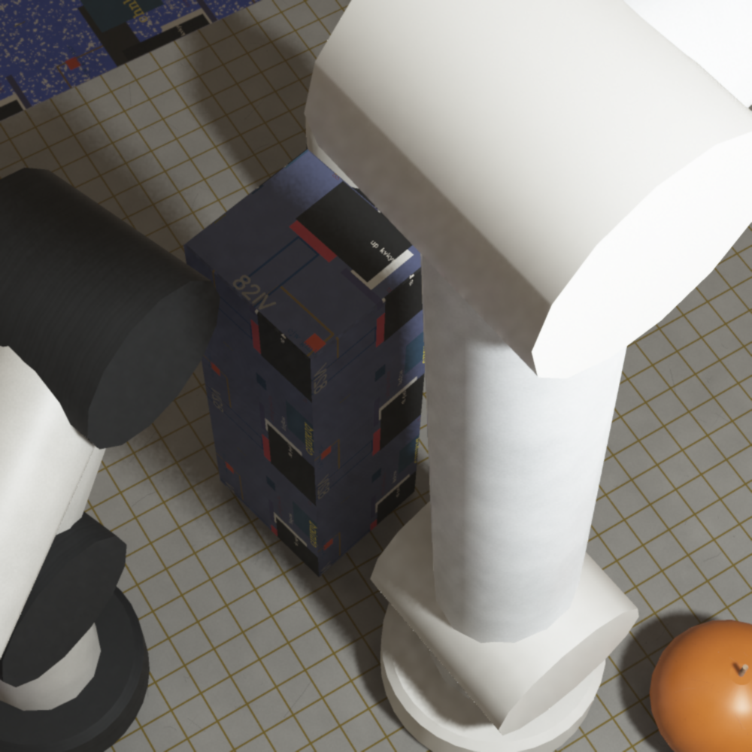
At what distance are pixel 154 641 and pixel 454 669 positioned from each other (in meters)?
0.177

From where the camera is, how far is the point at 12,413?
1.992 ft

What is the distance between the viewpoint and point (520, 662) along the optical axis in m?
0.721

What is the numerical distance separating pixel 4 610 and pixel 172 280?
0.132 meters

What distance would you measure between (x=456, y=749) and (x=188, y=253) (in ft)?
0.893

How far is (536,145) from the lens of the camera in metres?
0.393

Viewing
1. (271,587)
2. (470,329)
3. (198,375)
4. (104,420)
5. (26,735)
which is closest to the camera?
(470,329)

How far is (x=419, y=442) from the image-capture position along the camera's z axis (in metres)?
0.905

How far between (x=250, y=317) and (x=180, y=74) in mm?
367

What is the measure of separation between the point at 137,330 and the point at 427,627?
223 mm

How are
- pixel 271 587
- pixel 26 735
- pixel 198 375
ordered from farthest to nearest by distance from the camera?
1. pixel 198 375
2. pixel 271 587
3. pixel 26 735

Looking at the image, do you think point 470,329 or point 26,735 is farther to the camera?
point 26,735

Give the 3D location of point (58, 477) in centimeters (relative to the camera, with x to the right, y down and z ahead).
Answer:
(-11.3, 3.6, 61.8)

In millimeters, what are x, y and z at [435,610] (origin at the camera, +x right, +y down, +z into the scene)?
(26, 101, 743)

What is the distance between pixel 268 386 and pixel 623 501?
24.5cm

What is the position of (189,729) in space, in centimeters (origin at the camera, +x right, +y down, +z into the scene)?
(-9.0, 17.0, 83.2)

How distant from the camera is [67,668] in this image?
2.526ft

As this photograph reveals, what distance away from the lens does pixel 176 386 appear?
656mm

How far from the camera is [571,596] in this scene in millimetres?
711

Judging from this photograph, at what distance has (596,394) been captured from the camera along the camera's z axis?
0.519 m

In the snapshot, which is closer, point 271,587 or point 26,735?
point 26,735

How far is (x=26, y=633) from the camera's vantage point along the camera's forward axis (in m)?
0.672

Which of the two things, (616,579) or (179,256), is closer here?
(616,579)
